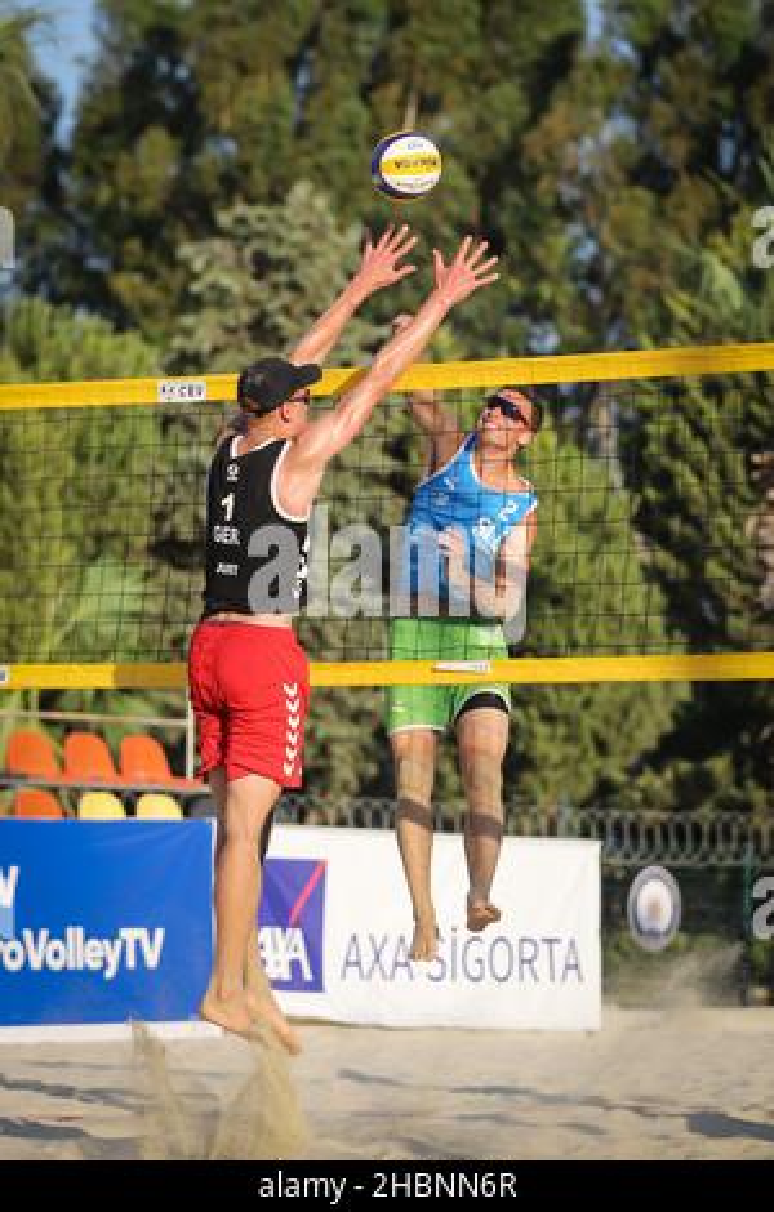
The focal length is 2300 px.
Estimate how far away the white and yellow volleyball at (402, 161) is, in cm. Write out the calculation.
Opposite edges: (371, 165), (442, 165)
Actual size ≈ 28.6 cm
Size in pixels = 442 - 371 = 71 px
Distance from the camera = focal length * actual size / size in pixels = 2300 * 28.6 / 71 = 926.5 cm
